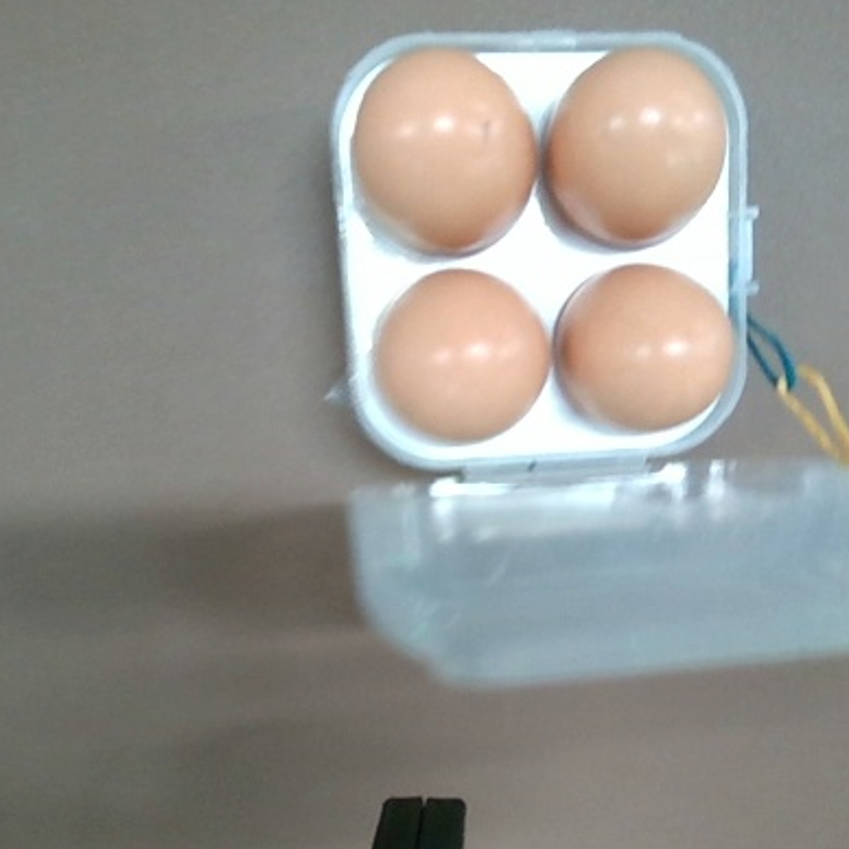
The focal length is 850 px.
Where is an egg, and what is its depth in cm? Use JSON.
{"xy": [637, 134], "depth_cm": 18.1}
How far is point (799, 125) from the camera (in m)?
0.24
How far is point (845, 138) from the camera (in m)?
0.24
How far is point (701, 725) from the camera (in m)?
0.27
